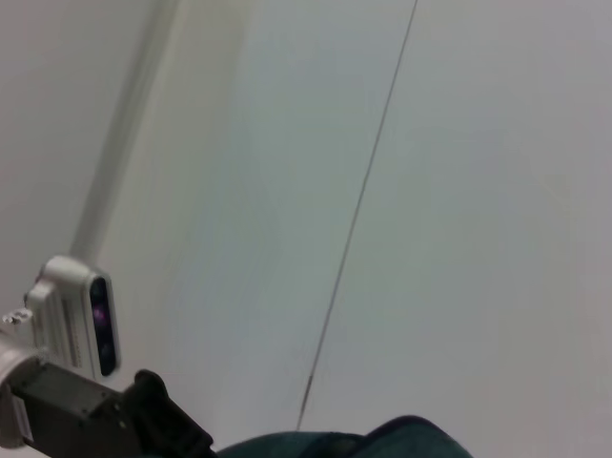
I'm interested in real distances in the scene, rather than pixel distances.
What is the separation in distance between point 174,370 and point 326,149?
43.0 centimetres

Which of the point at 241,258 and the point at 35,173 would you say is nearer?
the point at 241,258

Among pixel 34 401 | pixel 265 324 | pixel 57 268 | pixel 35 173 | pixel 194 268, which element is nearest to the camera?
pixel 34 401

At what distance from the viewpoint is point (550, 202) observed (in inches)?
24.04

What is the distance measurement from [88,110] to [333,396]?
922mm

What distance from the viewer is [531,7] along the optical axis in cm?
67.7

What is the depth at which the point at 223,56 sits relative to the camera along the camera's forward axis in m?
1.124

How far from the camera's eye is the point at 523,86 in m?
0.661

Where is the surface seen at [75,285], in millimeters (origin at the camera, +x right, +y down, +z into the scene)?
(-154, 38, 427)

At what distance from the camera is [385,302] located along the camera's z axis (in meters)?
0.723

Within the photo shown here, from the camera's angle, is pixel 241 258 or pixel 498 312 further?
pixel 241 258

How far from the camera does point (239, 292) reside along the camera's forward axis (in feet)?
3.041

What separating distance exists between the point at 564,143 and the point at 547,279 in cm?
13.3

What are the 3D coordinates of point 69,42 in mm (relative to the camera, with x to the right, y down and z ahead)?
(-496, -393, 1348)

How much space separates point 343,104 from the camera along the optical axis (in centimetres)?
85.5

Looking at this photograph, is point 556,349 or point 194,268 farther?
point 194,268

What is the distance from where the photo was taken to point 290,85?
3.121 ft

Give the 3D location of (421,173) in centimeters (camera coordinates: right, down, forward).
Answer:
(13.2, -6.3, 73.0)

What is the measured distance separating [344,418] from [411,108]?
37.1 centimetres

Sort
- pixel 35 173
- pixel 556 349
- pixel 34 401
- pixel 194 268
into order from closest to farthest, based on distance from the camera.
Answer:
pixel 34 401 < pixel 556 349 < pixel 194 268 < pixel 35 173

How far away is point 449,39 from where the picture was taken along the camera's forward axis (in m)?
0.747

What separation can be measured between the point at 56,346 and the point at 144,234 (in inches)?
30.06

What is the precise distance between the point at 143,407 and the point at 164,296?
788 mm
